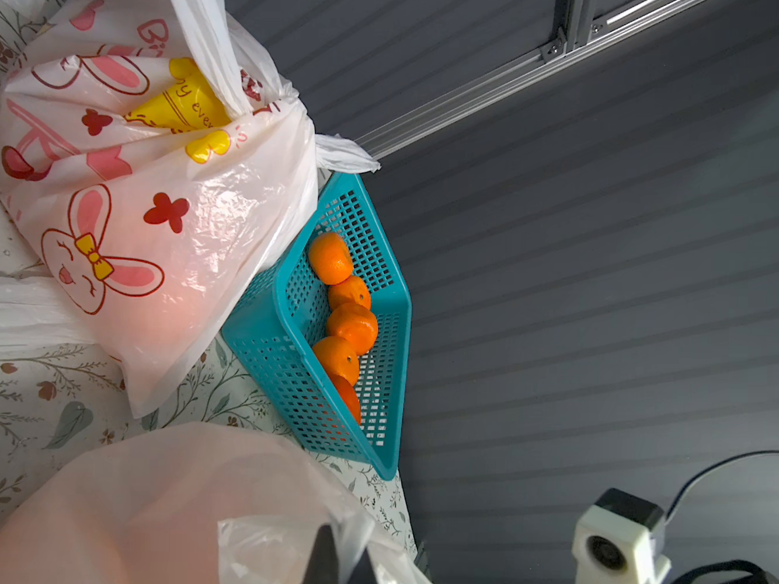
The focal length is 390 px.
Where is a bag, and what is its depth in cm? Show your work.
Pixel: (156, 180)
Endpoints: (36, 251), (294, 90)
Span in the image = √((294 − 36)² + (251 − 90)²) = 304 px
Physical span ≈ 19.3 cm
Depth = focal length × physical span / span in the image = 390 × 19.3 / 304 = 24.8 cm
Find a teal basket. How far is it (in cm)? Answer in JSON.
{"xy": [273, 331], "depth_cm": 34.7}
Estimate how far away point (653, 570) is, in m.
0.215
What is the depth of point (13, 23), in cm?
28.3
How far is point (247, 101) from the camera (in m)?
0.243
